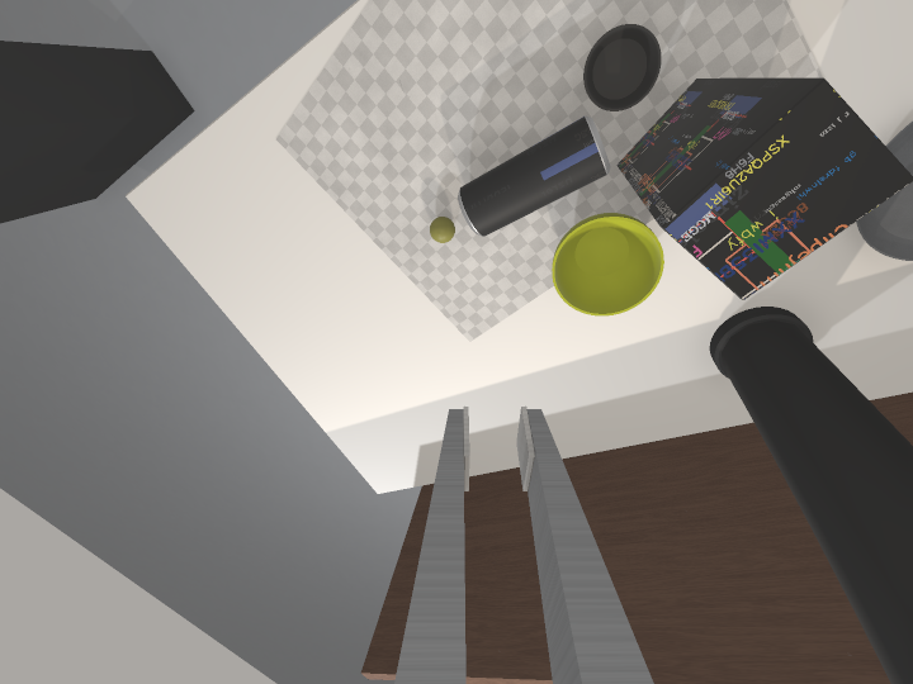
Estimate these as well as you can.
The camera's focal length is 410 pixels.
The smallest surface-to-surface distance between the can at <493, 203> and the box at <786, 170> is 0.4in.
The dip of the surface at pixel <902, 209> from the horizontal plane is 0°.
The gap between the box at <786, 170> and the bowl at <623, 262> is 0.7in.
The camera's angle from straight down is 35°.
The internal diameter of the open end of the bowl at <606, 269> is 3.8in.
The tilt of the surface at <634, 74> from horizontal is 0°.
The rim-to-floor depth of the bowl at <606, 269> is 1.8in.
